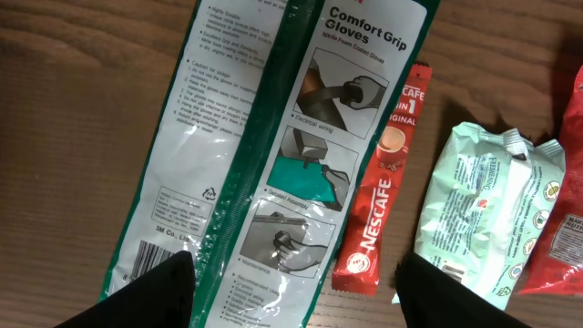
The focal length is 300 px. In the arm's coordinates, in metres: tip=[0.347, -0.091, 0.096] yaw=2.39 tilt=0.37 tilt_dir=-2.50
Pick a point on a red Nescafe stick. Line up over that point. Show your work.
Red Nescafe stick: pixel (383, 182)
Where the gripper would land: (284, 204)
Error right in the image ≈ 0.064 m
Error up in the image ≈ 0.013 m
Image right, in the arm's axes = (cos(yaw), sin(yaw)) = (cos(2.39), sin(2.39)) = (-0.731, 0.683)
Image up, in the arm's axes = (-sin(yaw), cos(yaw)) = (-0.683, -0.731)
Move = error right × image right + error up × image up = 0.064 × (-0.731, 0.683) + 0.013 × (-0.683, -0.731) = (-0.056, 0.034) m
New position = tip + move = (0.347, -0.091) + (-0.056, 0.034) = (0.291, -0.057) m
Distance to move = √((-0.056)² + 0.034²) = 0.066 m
Lined up already (within 0.02 m)? 0.066 ≥ 0.02, so no
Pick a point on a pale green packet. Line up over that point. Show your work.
Pale green packet: pixel (482, 210)
Where the gripper would land: (284, 204)
Error right in the image ≈ 0.127 m
Error up in the image ≈ -0.002 m
Image right, in the arm's axes = (cos(yaw), sin(yaw)) = (cos(2.39), sin(2.39)) = (-0.731, 0.683)
Image up, in the arm's axes = (-sin(yaw), cos(yaw)) = (-0.683, -0.731)
Move = error right × image right + error up × image up = 0.127 × (-0.731, 0.683) + (-0.002) × (-0.683, -0.731) = (-0.091, 0.088) m
New position = tip + move = (0.347, -0.091) + (-0.091, 0.088) = (0.256, -0.003) m
Distance to move = √((-0.091)² + 0.088²) = 0.127 m
Lined up already (within 0.02 m)? 0.127 ≥ 0.02, so no
